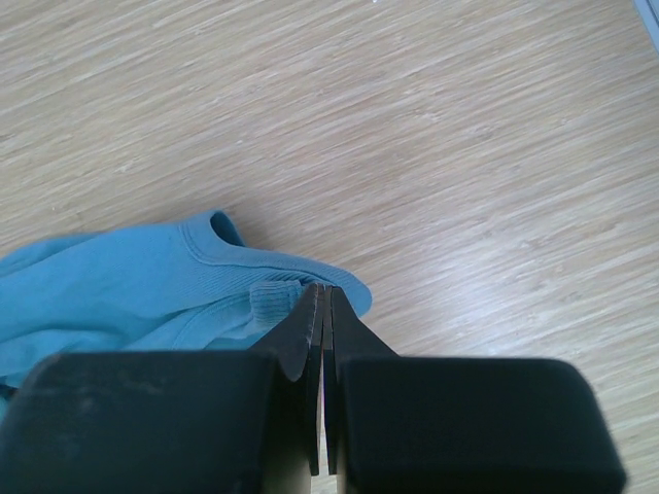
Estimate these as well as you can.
Q1. Estimate depth: the spot at (151, 182). Answer in cm. A rough figure will do.
A1. about 33 centimeters

Q2. Range to the spot at (113, 298) in cm? A rough figure will do.
A2. about 30 centimeters

Q3. Work out how far the spot at (350, 45) is from the camera's viewpoint. Answer in cm. A rough figure will do.
A3. about 33 centimeters

Q4. What is the depth value of the spot at (327, 191) in cm? A rough figure will do.
A4. about 32 centimeters

Q5. Work out how far the spot at (113, 298) is from the spot at (327, 191). Answer in cm. A rough figure will do.
A5. about 18 centimeters

Q6. What depth does the camera see the spot at (640, 220) at in cm? A rough figure will do.
A6. about 30 centimeters

